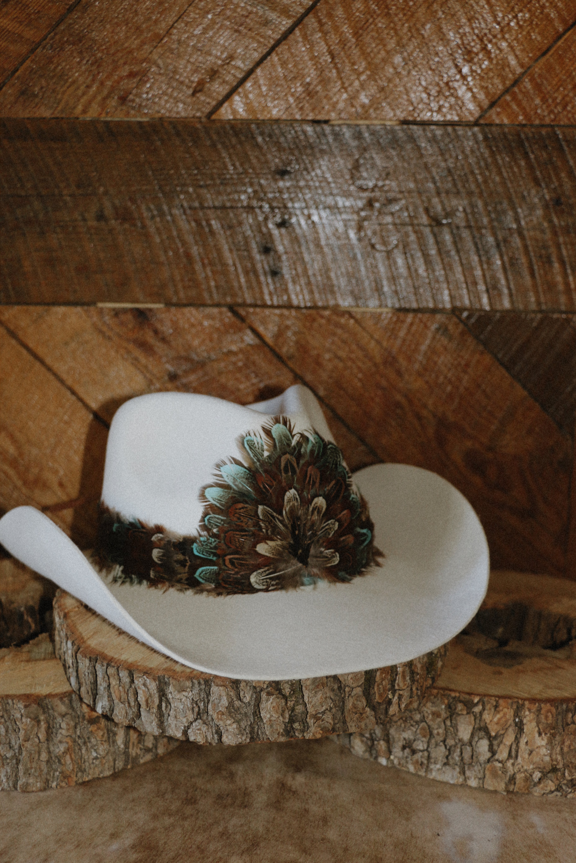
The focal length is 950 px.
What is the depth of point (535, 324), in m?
0.919
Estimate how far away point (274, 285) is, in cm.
92.9
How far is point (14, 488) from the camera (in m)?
0.978
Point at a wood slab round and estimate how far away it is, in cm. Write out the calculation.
Position in the image: (216, 697)
Endpoints: (64, 666), (416, 701)
Apparent size = √((416 − 64)² + (701 − 666)²) = 354 px
Actual size ≈ 26.0 cm
Depth = focal length × actual size / apparent size = 950 × 26.0 / 354 = 69.8 cm
